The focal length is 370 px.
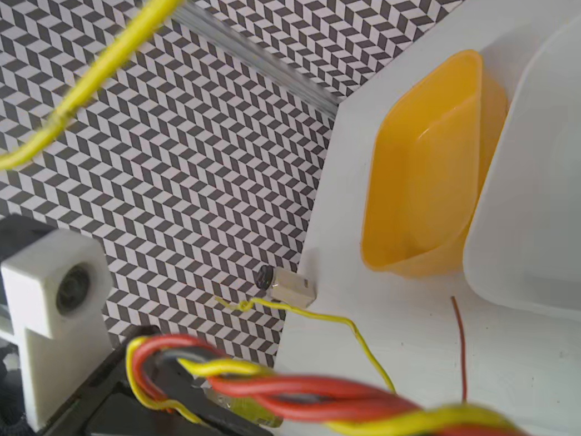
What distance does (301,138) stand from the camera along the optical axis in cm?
91.8

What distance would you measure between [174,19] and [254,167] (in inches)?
13.19

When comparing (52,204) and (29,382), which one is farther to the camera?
(52,204)

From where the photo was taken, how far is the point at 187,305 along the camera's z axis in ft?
2.369

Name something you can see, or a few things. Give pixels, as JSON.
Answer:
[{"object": "cables", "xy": [314, 391]}]

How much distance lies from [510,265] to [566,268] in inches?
1.55

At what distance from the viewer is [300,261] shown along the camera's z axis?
860 millimetres

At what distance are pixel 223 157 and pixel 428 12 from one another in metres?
0.437

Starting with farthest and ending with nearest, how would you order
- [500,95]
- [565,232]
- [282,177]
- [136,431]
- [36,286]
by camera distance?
[282,177] > [500,95] > [565,232] > [136,431] > [36,286]

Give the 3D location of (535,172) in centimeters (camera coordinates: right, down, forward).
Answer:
(22.5, -3.7, 39.2)

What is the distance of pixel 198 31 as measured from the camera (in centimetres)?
84.5

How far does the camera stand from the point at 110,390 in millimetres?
165

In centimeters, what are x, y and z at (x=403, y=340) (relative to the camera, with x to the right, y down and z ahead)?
(14.5, 15.3, 49.7)

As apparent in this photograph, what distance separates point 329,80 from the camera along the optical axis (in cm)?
91.9

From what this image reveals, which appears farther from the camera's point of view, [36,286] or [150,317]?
[150,317]

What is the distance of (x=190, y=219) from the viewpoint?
760 millimetres

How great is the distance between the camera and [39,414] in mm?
145

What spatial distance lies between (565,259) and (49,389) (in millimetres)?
404
